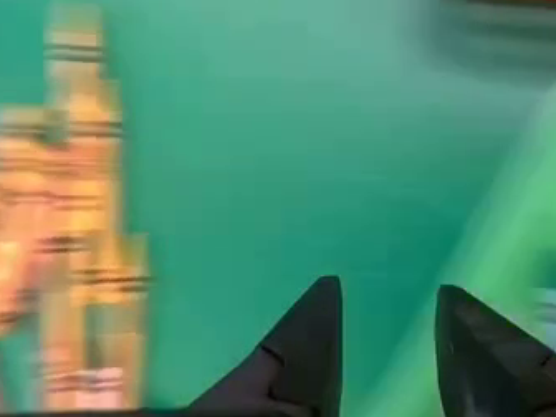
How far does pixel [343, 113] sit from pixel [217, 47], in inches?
2.3 in
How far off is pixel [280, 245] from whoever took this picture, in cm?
20.4 cm
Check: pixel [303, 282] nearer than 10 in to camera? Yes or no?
yes
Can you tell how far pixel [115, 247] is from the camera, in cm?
23.4 cm
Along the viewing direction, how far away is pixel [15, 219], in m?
0.254 m
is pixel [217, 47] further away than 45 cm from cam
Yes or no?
no
